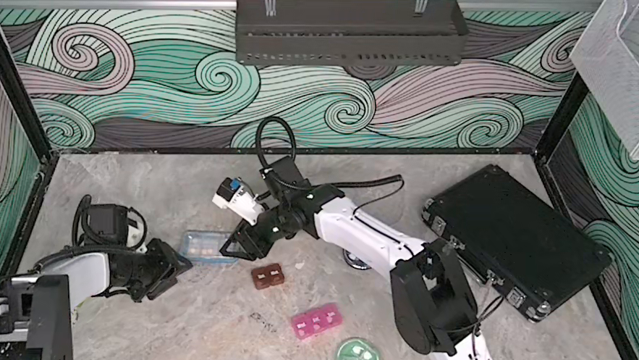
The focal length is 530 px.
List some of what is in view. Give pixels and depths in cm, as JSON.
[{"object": "pink pillbox", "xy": [306, 324], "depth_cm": 94.0}, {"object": "dark red pillbox", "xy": [267, 275], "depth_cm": 99.3}, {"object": "black flat case", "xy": [533, 256], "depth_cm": 99.7}]
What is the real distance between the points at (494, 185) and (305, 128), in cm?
43.2
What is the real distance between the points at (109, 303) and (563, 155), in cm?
105.0
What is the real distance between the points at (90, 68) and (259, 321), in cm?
63.1
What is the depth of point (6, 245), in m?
1.115
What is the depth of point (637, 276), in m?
0.976
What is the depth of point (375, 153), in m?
1.257
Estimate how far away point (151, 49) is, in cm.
107.2
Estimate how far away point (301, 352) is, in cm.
92.4
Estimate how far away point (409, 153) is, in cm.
125.9
